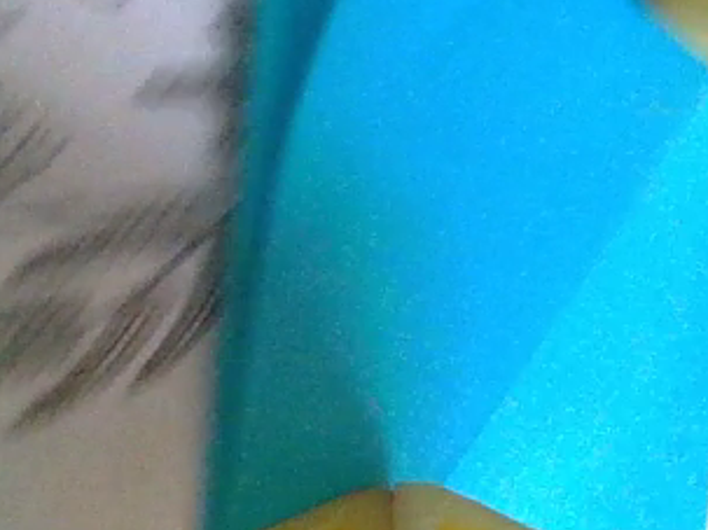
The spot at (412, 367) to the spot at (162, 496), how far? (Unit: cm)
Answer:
2.9 cm
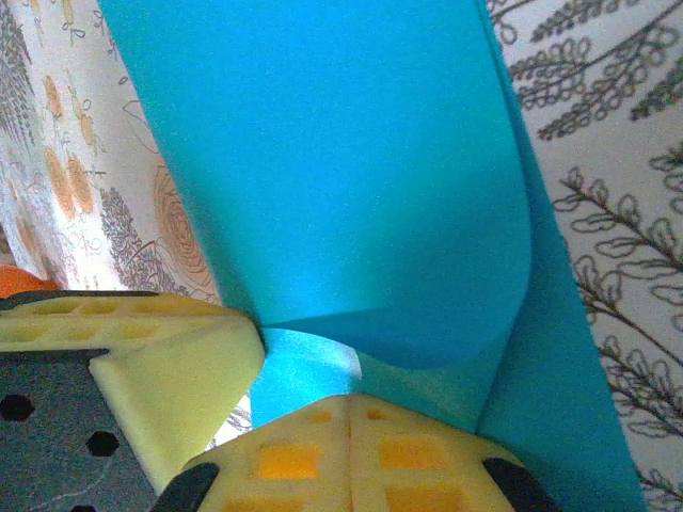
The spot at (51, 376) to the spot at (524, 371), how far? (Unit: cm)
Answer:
8.5 cm
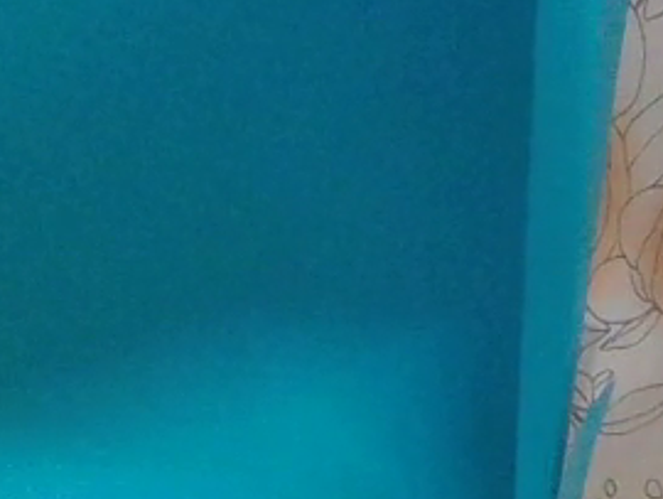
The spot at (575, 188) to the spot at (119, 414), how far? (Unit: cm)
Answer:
6.9 cm
